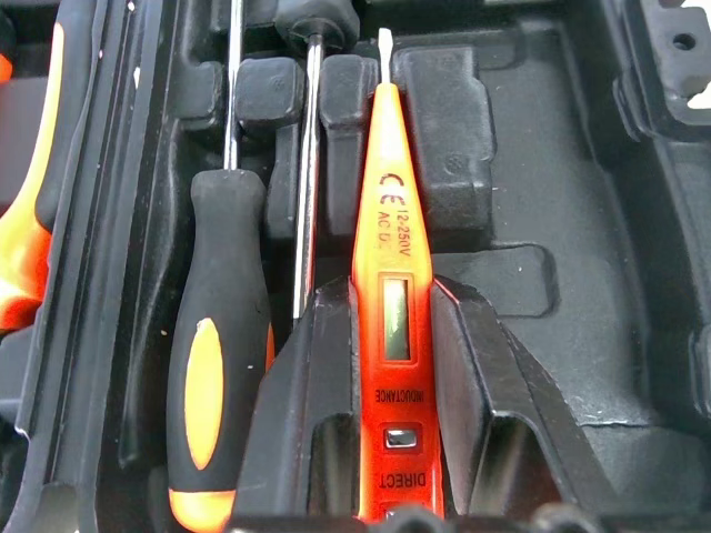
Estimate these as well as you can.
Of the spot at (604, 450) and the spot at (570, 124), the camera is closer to the spot at (604, 450).
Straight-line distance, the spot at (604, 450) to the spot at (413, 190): 76 millimeters.
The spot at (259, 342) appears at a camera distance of 102 millimeters.
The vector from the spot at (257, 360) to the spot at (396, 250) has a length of 40 millimeters.
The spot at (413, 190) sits 102 millimeters from the camera.
